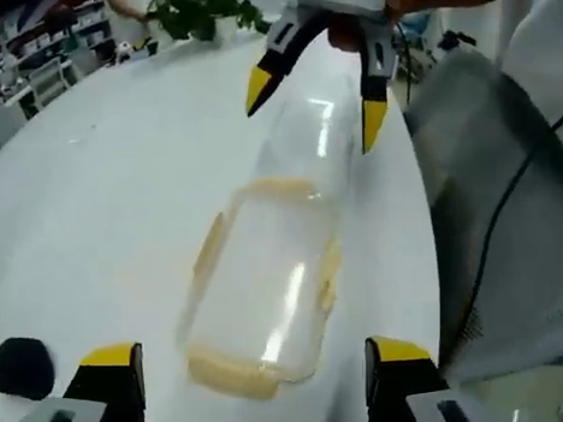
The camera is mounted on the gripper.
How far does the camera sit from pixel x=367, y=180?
It's about 11.2 in away.

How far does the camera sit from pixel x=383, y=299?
It's about 7.6 in away.

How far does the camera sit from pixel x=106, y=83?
It's about 24.5 in away.

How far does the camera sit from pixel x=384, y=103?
It's about 7.8 in away.

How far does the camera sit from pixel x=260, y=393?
It's about 5.7 in away.

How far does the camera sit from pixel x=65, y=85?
It's about 70.5 in away.

